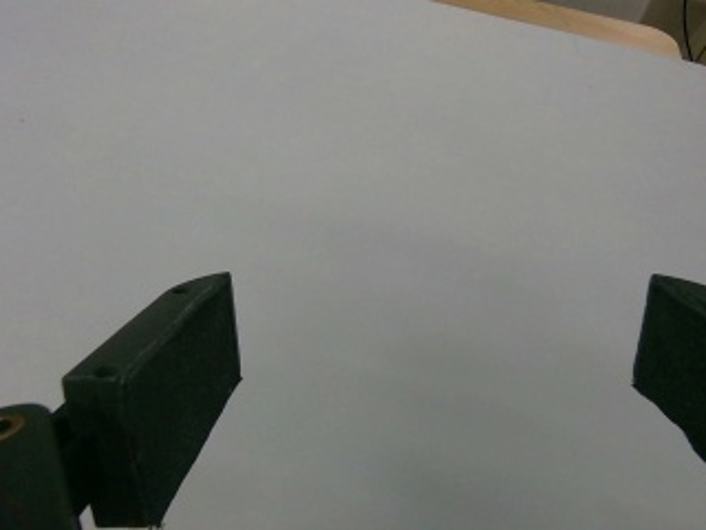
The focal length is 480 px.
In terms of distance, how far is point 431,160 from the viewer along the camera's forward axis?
0.746ft

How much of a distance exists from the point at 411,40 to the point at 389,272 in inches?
7.22

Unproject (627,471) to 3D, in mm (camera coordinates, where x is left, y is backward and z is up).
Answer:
(-85, -141, -64)

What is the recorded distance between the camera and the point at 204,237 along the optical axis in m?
0.19

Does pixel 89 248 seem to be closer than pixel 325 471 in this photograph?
No

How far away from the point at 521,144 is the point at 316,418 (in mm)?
171

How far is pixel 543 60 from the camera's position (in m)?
0.29

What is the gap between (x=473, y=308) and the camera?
0.18 meters

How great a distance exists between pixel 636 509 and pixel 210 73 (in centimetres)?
26.9

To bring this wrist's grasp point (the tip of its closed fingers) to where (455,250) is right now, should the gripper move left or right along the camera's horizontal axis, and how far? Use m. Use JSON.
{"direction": "right", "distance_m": 0.024}

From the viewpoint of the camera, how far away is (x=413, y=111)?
9.91 inches

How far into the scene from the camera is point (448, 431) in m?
0.15

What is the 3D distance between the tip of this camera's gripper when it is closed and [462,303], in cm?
7.1

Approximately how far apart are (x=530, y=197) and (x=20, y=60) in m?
0.27

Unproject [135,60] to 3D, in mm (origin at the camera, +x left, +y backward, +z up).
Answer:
(117, -268, 110)

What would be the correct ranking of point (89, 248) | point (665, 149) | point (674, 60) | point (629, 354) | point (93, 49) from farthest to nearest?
1. point (674, 60)
2. point (93, 49)
3. point (665, 149)
4. point (89, 248)
5. point (629, 354)

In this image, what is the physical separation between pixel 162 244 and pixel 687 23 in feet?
4.49

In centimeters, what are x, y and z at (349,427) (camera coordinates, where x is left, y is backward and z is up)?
(0.1, -14.8, -5.0)

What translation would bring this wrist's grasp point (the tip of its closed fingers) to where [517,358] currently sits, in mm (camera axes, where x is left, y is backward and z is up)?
(-39, -53, -27)

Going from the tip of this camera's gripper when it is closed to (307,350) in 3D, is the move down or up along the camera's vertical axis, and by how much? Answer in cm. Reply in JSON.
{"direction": "down", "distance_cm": 2.2}

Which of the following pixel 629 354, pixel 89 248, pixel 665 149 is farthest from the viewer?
pixel 665 149

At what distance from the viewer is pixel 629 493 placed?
0.451 feet

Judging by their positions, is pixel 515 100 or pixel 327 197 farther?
pixel 515 100

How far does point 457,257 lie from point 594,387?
0.07 meters

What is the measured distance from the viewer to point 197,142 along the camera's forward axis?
0.747ft

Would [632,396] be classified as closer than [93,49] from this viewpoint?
Yes

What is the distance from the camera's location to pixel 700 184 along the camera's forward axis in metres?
0.23
